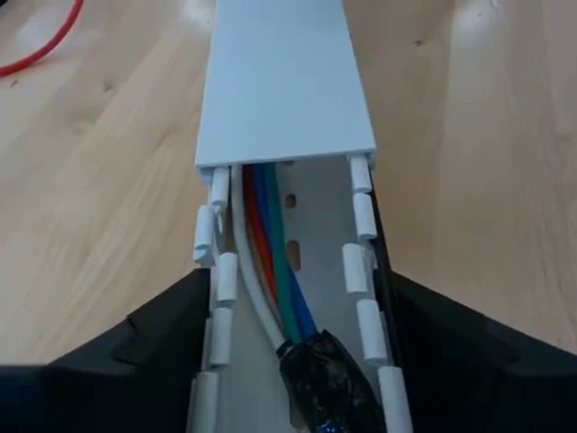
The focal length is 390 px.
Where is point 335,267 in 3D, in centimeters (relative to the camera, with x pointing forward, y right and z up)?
(13.2, 1.6, -1.7)

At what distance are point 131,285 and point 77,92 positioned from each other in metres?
0.14

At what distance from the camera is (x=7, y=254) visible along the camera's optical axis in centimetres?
15.9

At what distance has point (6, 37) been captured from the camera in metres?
0.27

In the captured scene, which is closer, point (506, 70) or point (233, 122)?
point (233, 122)

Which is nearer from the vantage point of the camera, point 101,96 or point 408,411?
point 408,411

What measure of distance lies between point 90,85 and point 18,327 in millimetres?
148

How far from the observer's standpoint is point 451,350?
73 millimetres

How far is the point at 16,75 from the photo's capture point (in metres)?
0.24

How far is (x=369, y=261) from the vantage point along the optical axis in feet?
0.32

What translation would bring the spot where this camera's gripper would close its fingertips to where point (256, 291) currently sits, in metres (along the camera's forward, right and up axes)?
(0.009, -0.012, -0.003)

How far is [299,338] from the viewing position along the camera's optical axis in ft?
0.38

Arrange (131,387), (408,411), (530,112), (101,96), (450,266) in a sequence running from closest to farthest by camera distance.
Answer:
1. (131,387)
2. (408,411)
3. (450,266)
4. (530,112)
5. (101,96)

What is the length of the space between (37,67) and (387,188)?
235 millimetres

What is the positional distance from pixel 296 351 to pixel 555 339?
0.08 m

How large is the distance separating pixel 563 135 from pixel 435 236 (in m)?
0.08

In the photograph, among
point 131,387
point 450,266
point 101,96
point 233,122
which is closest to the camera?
point 131,387

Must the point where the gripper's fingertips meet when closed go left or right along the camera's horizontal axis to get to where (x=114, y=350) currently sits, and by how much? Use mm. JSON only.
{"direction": "left", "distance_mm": 30}

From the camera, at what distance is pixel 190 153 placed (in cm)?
18.3

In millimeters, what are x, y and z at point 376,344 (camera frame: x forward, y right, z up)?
(84, 19, -27)

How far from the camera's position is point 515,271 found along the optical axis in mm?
137

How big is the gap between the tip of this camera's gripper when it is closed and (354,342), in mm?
26

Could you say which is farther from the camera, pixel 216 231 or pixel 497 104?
pixel 497 104

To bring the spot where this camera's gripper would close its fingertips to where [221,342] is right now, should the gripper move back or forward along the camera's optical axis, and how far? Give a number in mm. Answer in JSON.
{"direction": "back", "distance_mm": 24}

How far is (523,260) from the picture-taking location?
139 mm

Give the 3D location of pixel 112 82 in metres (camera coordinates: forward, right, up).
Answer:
(0.224, -0.105, 0.080)

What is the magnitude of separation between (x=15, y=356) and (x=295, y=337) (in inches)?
4.07
